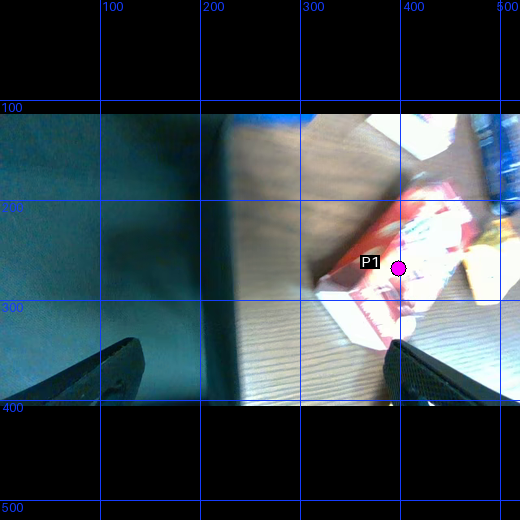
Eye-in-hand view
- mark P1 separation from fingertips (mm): 132
